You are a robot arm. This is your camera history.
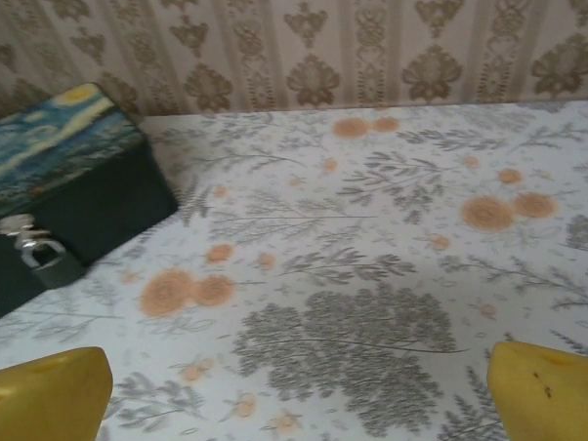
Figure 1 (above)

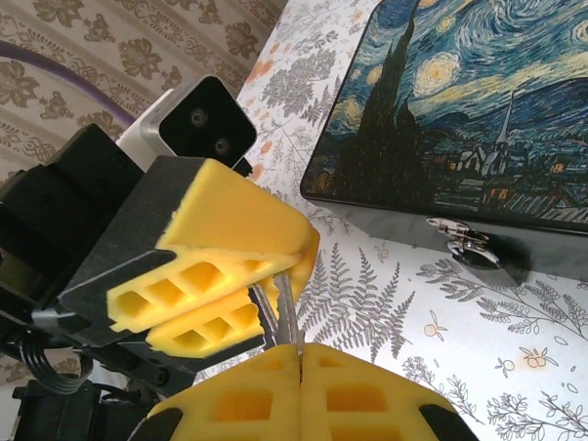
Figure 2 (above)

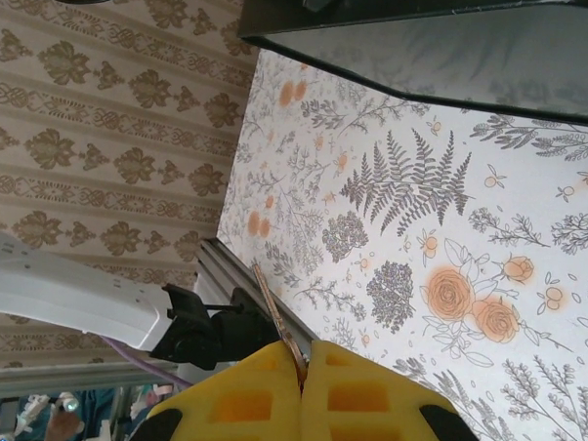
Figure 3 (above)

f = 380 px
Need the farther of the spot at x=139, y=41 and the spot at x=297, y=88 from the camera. The spot at x=139, y=41
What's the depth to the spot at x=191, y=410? 6.3cm
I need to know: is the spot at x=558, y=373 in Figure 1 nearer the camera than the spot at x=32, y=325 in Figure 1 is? Yes
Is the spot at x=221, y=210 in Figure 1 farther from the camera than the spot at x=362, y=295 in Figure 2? Yes
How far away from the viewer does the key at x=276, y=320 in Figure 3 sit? 9.4cm
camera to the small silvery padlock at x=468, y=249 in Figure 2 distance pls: 20.8cm
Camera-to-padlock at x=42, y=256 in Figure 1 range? 31.7cm
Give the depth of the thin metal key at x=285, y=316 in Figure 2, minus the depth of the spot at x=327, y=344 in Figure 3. 2.1cm
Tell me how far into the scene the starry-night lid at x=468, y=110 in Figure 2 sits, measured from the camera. 20.1cm
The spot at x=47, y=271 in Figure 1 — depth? 32.1cm
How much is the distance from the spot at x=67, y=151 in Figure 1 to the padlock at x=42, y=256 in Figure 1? 9.5cm
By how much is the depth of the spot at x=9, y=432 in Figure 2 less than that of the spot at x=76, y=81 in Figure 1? 19.3cm
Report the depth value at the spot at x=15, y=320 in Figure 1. 32.7cm
